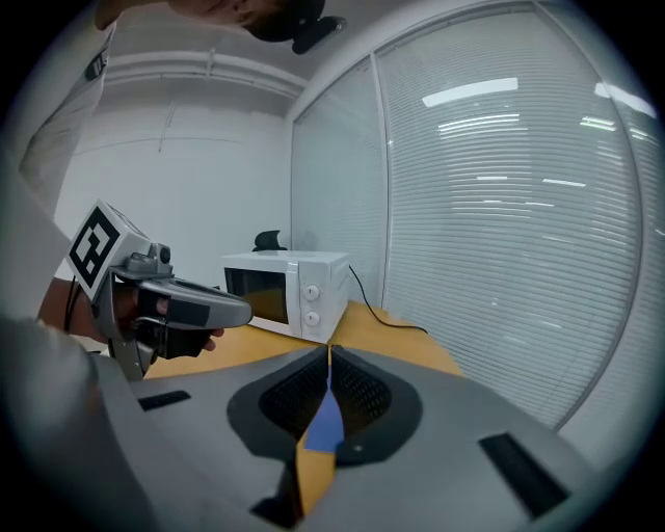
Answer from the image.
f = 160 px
Point <207, 161> and point <215, 274>: distance? I need it in millimeters.
~1109 millimetres
Give me the range from the camera to point <215, 274>. I need it in millimeters.
~1314 millimetres
Which is further off, point <409, 131> or point <207, 161>?
point <207, 161>
